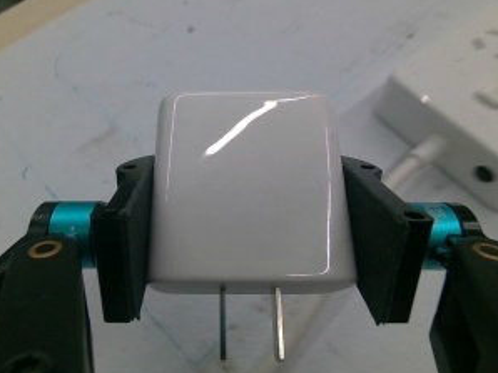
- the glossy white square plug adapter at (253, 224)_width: 5.0 centimetres
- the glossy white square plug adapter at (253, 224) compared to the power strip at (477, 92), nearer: the glossy white square plug adapter
